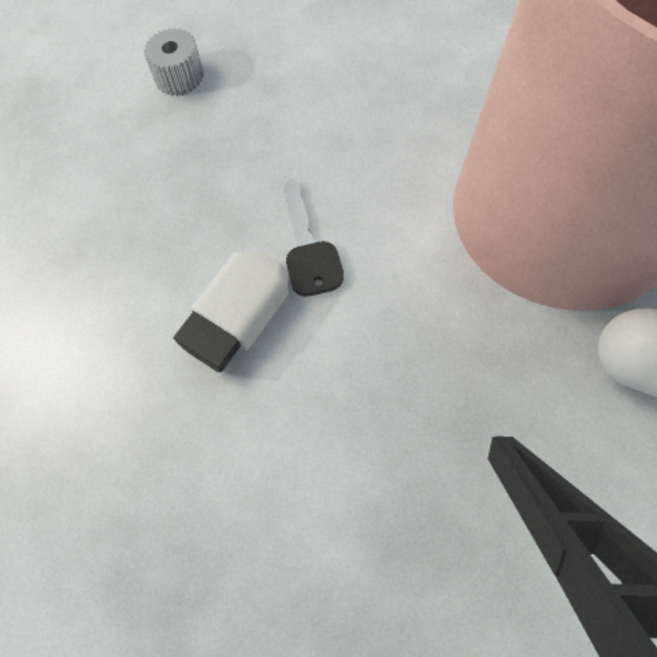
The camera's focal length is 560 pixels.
Which direction, up or down in its own view, must the hand go to point right at the mug? Answer in a sentence. Answer: The answer is up.
How far away from the viewer does the mug sit in millimeters? Tell me briefly. Answer: 139 mm from the camera.
Which one is closer to the fingertips here, the key or the gear? Tell me briefly. Answer: Nearer: the key
Straight-line distance, gripper fingertips to the plug in millimeters? Tell me briefly. Answer: 102 mm in a straight line.
Q: Based on the wrist camera image, which vertical direction must the end effector shift to point directly at the surface at 122,51? Tell me briefly. Answer: Up, toward the surface at 122,51.
Tell me which way, left or right, the TCP should go for the mug. Tell me briefly. Answer: Should be right.
How much should the hand move in the plane perpendicular to the gripper's axis to point right at the surface at 56,633 in millimeters? Answer in a sentence. Answer: The move is 62 mm left and 104 mm down.
